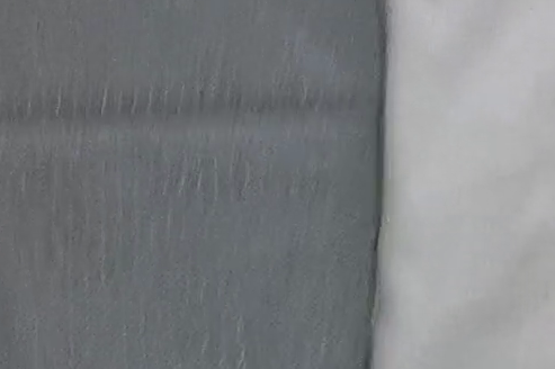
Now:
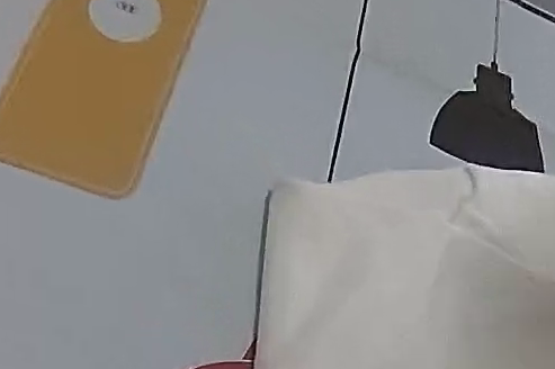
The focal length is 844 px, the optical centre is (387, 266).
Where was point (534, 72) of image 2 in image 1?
out of view
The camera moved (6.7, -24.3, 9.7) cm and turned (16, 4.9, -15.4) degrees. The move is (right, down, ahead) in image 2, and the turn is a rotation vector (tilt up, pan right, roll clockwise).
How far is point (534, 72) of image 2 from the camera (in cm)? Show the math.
In image 1: out of view, so can't triangulate
Depth ≈ 40.7 cm
